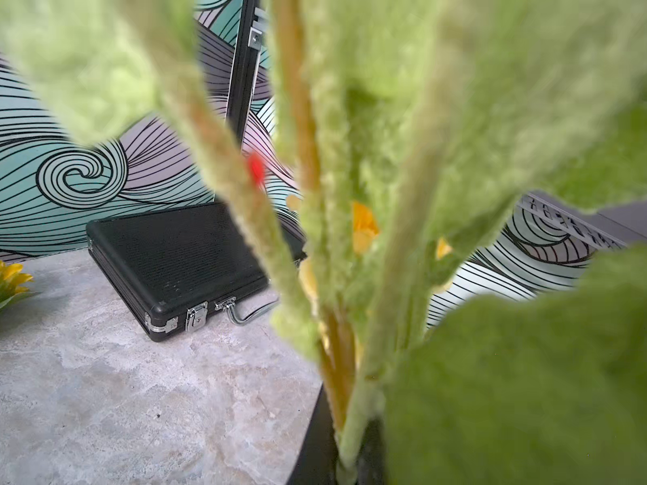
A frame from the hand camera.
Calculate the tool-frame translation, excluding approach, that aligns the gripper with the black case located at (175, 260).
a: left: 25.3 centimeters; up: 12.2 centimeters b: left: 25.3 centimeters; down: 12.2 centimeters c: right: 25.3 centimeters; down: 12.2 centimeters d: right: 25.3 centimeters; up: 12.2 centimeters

b

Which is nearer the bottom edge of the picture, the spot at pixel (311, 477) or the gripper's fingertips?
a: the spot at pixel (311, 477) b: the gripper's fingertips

a

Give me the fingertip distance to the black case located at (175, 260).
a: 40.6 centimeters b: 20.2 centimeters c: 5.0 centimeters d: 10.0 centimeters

a

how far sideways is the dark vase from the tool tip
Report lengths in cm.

left: 0.6 centimeters

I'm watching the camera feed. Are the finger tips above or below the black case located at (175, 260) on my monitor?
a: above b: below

b

